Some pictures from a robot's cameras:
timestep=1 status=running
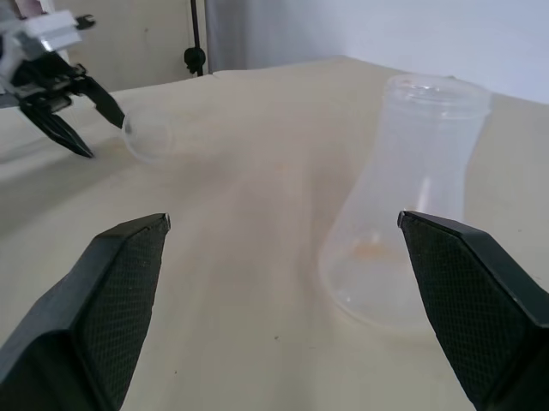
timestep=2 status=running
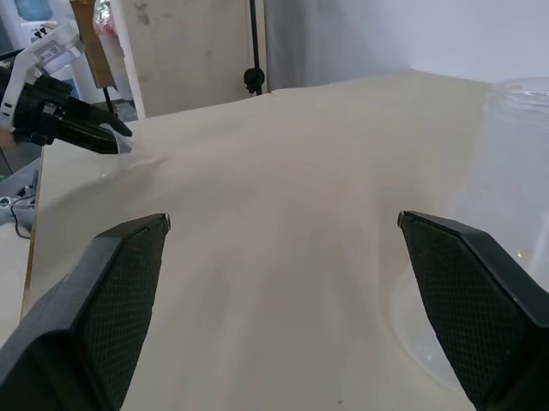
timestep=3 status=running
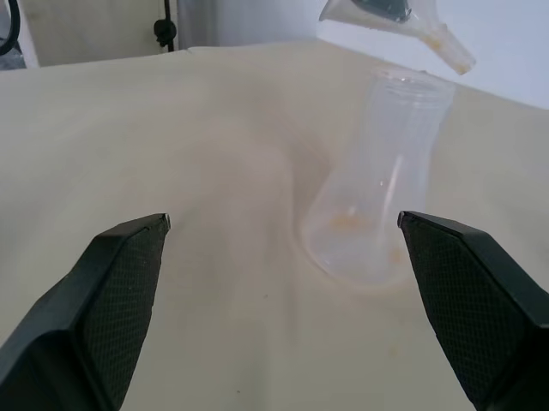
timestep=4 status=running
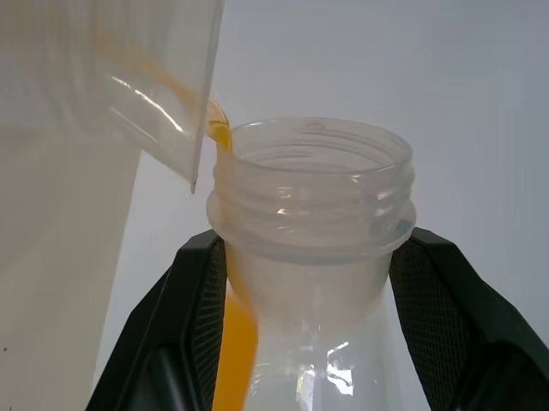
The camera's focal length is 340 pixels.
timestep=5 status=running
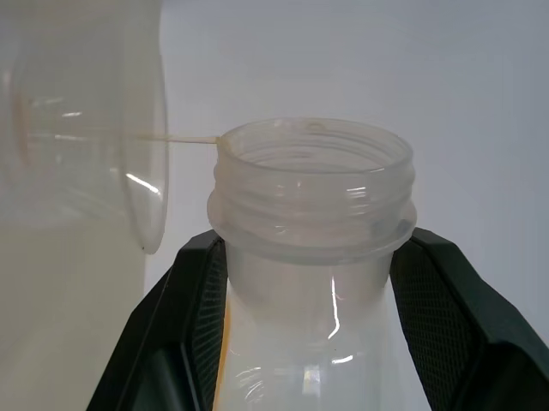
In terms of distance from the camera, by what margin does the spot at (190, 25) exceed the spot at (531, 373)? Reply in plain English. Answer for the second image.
Relative to the spot at (531, 373), the spot at (190, 25) is further back by 790 millimeters.

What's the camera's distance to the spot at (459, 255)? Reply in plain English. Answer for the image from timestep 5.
The scene depth at the spot at (459, 255) is 73 millimeters.

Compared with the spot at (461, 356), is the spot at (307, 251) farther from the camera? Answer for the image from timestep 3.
yes

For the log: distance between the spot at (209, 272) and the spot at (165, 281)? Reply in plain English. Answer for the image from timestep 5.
The spot at (165, 281) lies at a distance from the spot at (209, 272) of about 9 millimeters.

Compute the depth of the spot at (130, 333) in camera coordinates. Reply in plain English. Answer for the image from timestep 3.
Measured from the camera, the spot at (130, 333) is 71 millimeters away.

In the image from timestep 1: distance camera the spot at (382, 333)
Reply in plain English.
The spot at (382, 333) has a depth from the camera of 176 millimeters.

